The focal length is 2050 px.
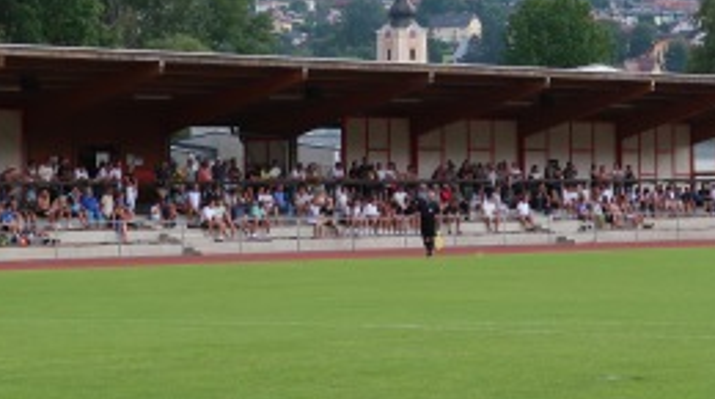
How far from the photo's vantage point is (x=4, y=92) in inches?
2285

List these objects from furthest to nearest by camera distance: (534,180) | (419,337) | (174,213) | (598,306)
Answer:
(534,180), (174,213), (598,306), (419,337)

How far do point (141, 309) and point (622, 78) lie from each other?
40189 millimetres

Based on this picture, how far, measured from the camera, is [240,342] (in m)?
22.4

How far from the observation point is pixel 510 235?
62680 mm

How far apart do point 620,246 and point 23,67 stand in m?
18.6

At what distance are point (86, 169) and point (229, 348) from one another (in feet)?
133

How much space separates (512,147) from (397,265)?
2713 centimetres

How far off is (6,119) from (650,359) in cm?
4228

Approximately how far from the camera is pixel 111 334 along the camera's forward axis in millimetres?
24026

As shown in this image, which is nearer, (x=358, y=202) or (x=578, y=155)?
(x=358, y=202)

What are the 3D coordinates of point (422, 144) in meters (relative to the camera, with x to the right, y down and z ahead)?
(2.21, -1.88, 70.09)

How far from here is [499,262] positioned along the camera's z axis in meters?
47.3

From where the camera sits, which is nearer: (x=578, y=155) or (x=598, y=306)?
(x=598, y=306)

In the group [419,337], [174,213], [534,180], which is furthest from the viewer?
[534,180]

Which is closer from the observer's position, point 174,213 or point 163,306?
point 163,306

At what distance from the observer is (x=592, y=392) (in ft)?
54.3

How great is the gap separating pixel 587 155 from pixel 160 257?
85.7 feet

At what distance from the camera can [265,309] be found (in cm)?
2887

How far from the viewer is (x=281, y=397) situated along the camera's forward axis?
16508 millimetres

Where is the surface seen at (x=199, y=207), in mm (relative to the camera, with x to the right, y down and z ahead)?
(-4538, 236, 58868)

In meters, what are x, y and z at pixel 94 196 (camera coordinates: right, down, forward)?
(-7.20, -0.07, 56.19)

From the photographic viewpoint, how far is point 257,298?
105 ft
